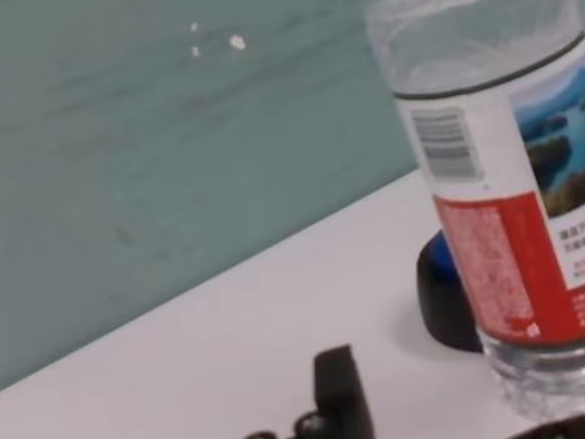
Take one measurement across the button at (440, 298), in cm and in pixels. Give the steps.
Actual size ≈ 4.7 cm
Edges: (422, 249), (460, 350)
Apparent size = √((460 − 422)² + (350 − 249)²) = 108 px
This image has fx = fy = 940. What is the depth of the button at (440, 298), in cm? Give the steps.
Distance = focal length × actual size ÷ apparent size = 940 × 4.7 ÷ 108 = 40.9 cm
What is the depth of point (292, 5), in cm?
57.5
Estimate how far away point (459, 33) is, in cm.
27.8
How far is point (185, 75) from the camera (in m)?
0.55
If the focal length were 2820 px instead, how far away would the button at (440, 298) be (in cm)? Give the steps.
Distance = focal length × actual size ÷ apparent size = 2820 × 4.7 ÷ 108 = 122.7 cm
